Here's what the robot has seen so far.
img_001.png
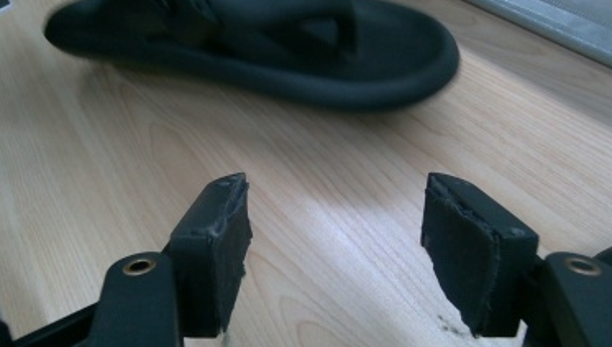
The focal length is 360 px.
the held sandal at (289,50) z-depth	19.1 centimeters
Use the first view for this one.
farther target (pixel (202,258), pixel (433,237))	pixel (433,237)
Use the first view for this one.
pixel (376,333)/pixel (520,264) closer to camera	pixel (520,264)
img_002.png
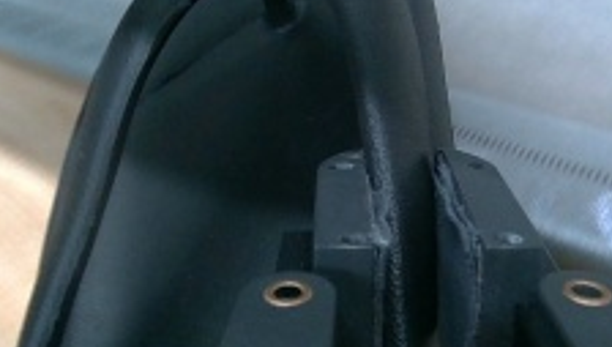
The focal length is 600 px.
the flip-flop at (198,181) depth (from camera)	16.1 centimeters
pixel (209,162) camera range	16.3 centimeters
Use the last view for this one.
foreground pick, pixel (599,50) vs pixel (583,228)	pixel (583,228)
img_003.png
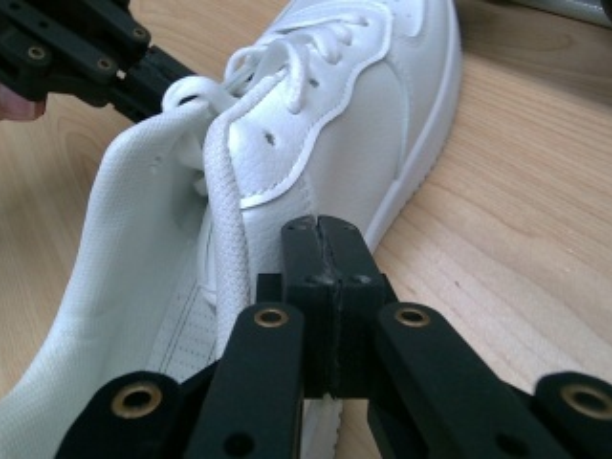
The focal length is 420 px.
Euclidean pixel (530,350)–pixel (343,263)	9.9 centimeters
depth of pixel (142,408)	5.3 centimeters
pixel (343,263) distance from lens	8.8 centimeters
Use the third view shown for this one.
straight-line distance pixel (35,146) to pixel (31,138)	1.4 centimeters
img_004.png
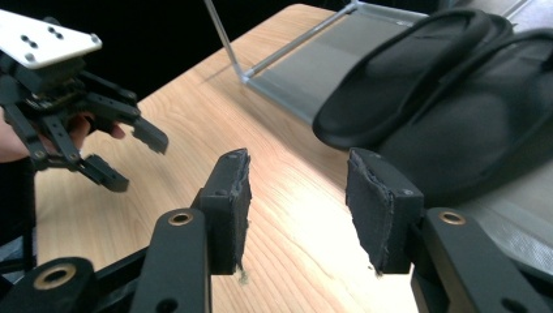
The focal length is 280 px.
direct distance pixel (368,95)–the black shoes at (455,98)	8.3 centimeters
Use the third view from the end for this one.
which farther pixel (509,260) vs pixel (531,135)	pixel (531,135)
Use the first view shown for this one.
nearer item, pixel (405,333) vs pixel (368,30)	pixel (405,333)
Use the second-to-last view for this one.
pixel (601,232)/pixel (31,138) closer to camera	pixel (601,232)
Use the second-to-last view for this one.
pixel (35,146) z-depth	32.3 centimeters
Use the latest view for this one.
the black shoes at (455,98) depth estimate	27.6 centimeters
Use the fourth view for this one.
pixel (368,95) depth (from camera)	31.2 centimeters
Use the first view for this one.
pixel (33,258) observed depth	21.2 centimeters
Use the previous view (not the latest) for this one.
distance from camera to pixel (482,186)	18.3 centimeters
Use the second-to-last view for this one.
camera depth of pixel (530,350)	14.8 centimeters
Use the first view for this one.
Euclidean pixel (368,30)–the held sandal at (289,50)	5.2 centimeters
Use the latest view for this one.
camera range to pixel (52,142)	23.9 centimeters
